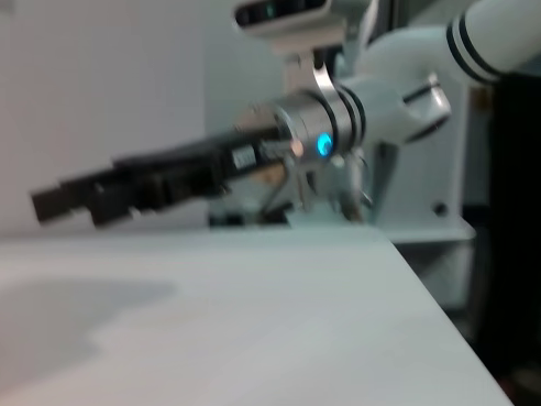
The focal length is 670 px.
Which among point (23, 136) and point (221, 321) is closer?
point (221, 321)

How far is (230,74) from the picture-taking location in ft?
8.317

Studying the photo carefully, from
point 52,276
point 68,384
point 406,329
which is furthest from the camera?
point 52,276

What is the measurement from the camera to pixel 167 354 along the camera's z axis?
19.83 inches

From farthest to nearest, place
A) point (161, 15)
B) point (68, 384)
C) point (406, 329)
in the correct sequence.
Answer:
point (161, 15) > point (406, 329) > point (68, 384)

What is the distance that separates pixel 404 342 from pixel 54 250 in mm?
381

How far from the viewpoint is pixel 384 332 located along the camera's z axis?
53.2 centimetres

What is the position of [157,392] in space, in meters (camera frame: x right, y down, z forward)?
(-0.077, 0.130, 0.457)

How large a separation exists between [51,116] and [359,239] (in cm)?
36.1

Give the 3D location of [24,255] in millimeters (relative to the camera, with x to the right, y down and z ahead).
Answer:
(-251, 54, 689)

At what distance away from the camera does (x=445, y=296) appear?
1894 mm

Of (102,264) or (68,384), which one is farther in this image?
(102,264)

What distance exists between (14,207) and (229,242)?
25.1cm

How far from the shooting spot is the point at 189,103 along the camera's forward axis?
0.763 metres

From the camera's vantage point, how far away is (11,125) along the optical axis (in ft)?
2.411

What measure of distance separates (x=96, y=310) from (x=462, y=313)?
1.526 m

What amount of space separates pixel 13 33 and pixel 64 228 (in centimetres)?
21.6

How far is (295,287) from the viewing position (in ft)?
1.994

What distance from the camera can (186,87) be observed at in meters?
0.757

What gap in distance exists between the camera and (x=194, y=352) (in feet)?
1.657

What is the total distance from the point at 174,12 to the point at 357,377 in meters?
0.449

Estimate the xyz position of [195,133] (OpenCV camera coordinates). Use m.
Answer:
(-0.087, -0.080, 0.775)

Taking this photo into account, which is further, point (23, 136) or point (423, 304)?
point (23, 136)
